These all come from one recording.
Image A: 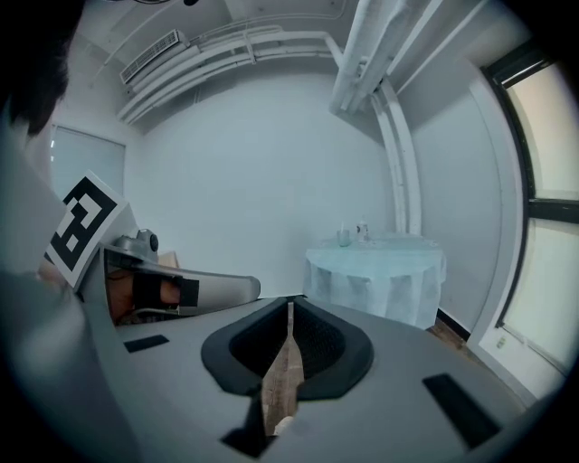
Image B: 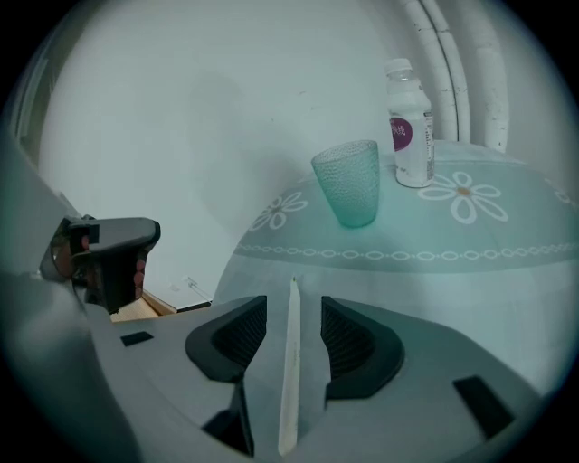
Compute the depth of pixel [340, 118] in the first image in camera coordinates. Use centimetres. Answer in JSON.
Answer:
{"value_cm": 114}
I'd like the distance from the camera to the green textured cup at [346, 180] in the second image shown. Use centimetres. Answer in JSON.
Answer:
{"value_cm": 13}
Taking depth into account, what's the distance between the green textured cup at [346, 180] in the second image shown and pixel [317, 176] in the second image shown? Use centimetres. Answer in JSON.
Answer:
{"value_cm": 4}
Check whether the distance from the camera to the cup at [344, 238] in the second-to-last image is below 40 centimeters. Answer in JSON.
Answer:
{"value": false}
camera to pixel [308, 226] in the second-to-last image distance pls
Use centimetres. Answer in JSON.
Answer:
{"value_cm": 131}
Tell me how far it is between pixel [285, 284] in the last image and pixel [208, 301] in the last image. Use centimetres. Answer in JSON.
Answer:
{"value_cm": 130}
